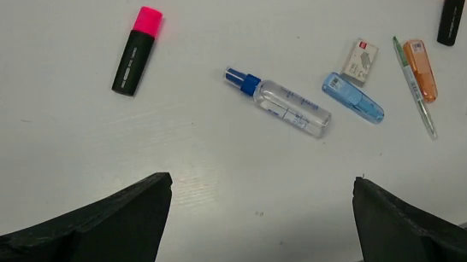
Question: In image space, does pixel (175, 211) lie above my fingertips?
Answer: no

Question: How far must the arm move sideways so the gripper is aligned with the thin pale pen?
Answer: right 184 millimetres

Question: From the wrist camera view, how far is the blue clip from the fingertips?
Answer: 283 millimetres

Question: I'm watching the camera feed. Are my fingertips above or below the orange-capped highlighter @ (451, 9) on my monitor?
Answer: below

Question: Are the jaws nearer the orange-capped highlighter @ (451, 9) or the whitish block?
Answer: the whitish block

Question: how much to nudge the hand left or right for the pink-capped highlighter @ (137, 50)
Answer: left 147 millimetres

